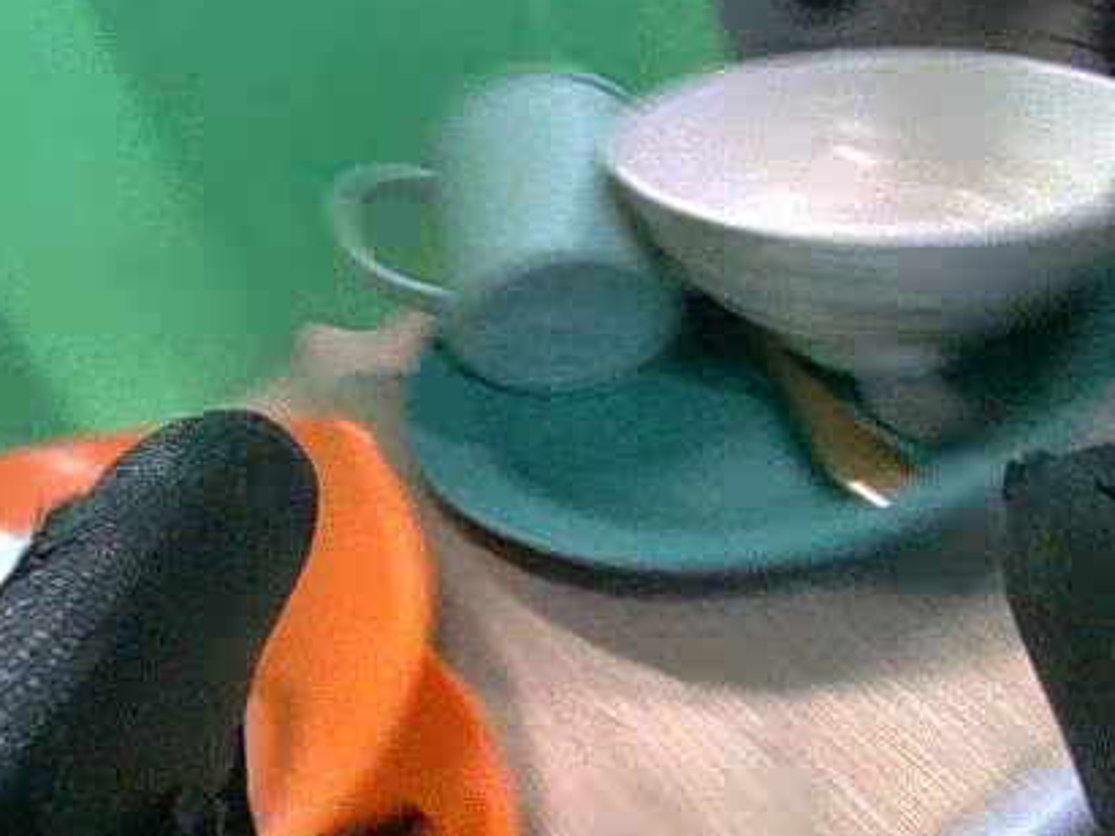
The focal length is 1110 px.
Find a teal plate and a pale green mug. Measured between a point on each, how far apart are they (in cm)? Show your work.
Teal plate: at (668, 470), depth ≈ 31.0 cm
Pale green mug: at (554, 302), depth ≈ 31.6 cm
Difference in the image plane ≈ 5.7 cm
Depth difference = 31.6 - 31.0 = 0.6 cm
Distance = √(difference in the image plane² + depth difference²) = √(5.7² + 0.6²) = 5.7 cm
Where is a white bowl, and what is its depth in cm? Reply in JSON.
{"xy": [891, 202], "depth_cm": 33.5}
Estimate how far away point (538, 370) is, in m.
0.342
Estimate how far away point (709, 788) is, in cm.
23.6
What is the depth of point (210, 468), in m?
0.080
